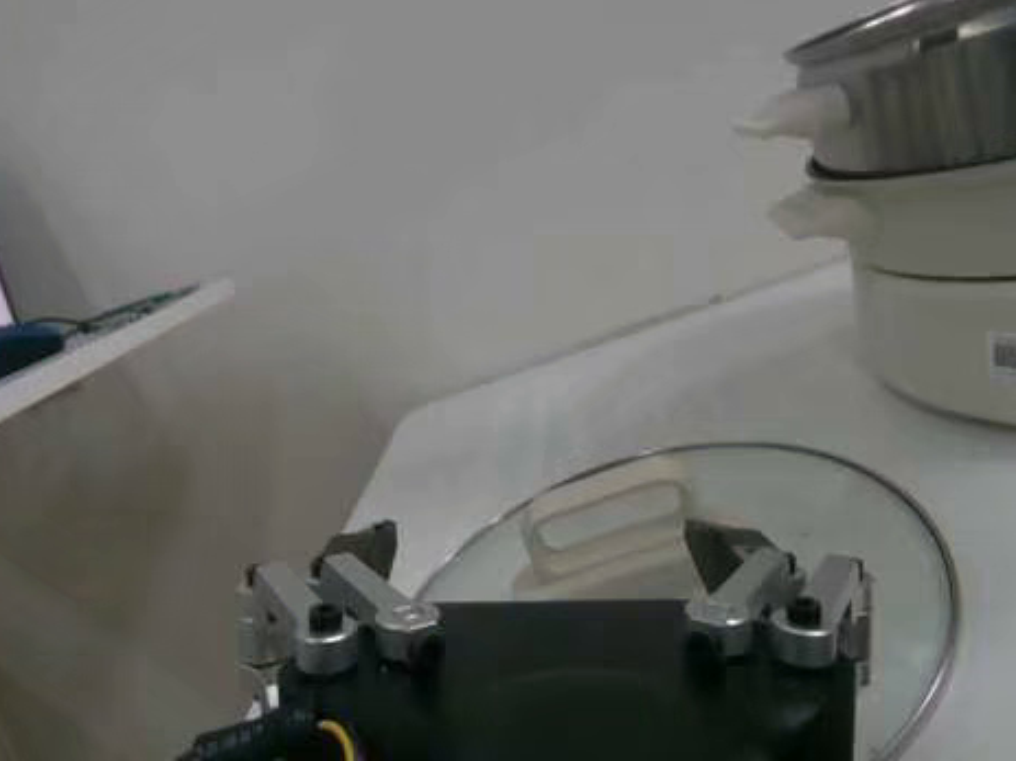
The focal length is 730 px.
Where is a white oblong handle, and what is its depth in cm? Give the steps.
Position in the image: (802, 112)
Edges: (743, 134), (849, 99)
Apparent span = √((849 - 743)² + (134 - 99)²) = 112 px
Physical span ≈ 5.6 cm
Distance = focal length × physical span / apparent span = 730 × 5.6 / 112 = 36.5 cm
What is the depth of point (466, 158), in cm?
72.9
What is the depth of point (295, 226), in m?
0.771
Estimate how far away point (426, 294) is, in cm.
78.0
